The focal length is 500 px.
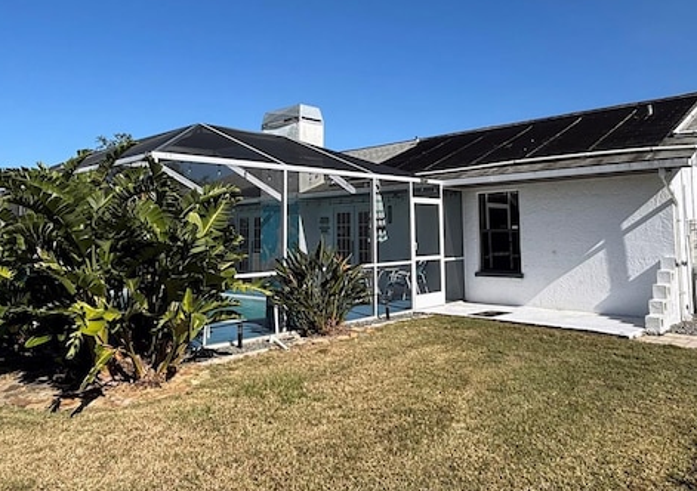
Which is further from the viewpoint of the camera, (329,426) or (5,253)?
(5,253)

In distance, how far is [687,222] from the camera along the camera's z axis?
10180 millimetres

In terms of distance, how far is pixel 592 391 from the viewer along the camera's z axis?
572 centimetres

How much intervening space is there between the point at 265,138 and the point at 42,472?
7.98 meters

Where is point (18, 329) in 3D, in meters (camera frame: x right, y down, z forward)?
(-4.90, 1.23, 7.58)

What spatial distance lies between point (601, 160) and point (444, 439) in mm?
7824

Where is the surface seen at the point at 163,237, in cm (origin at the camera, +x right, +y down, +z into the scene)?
(-209, -10, 569)

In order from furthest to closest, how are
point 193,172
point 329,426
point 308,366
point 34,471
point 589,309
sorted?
1. point 589,309
2. point 193,172
3. point 308,366
4. point 329,426
5. point 34,471

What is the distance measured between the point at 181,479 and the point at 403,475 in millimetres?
1649

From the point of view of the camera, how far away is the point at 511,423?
478 cm

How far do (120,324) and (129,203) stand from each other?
1.55m

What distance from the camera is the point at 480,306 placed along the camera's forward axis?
12039 millimetres

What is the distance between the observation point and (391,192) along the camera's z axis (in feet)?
45.7

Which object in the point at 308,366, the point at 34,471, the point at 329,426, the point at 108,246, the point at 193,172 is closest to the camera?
the point at 34,471

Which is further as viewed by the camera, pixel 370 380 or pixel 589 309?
pixel 589 309

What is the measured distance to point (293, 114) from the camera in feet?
53.2

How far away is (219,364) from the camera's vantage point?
7.16 meters

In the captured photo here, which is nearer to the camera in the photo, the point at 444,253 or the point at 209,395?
the point at 209,395

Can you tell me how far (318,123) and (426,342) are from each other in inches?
399

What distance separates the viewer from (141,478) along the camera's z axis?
3846 millimetres

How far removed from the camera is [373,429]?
4.72m

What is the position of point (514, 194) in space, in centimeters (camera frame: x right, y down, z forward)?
(402, -125, 1194)

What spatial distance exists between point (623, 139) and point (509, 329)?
17.3 ft
